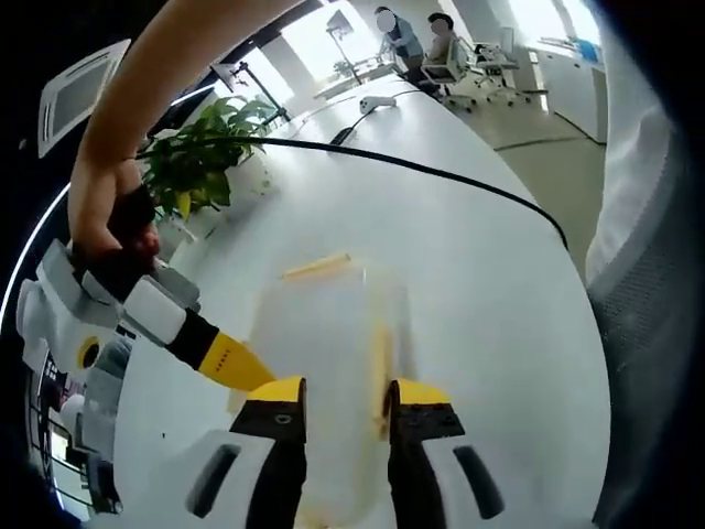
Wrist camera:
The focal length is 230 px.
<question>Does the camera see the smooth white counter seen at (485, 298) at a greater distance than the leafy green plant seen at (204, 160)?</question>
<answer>no</answer>
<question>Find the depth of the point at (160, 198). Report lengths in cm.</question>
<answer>About 44.4 centimetres from the camera.</answer>
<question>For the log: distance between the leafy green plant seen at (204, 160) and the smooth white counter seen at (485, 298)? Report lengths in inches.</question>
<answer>Close to 22.2 inches.</answer>
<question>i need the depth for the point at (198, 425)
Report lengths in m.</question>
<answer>Maybe 0.233 metres.</answer>
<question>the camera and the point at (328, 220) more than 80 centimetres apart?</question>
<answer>no</answer>
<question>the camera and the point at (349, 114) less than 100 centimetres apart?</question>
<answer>yes</answer>
